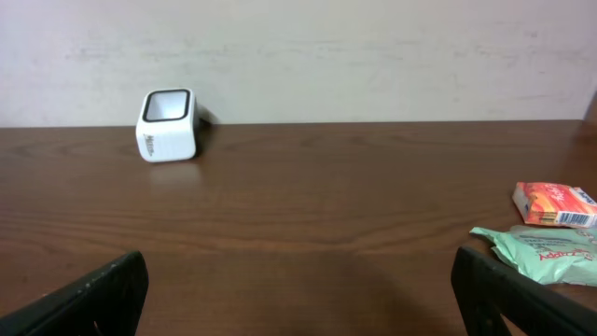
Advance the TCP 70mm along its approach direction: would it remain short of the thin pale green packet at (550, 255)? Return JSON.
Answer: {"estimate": true}
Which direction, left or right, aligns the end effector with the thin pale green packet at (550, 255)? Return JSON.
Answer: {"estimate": "right"}
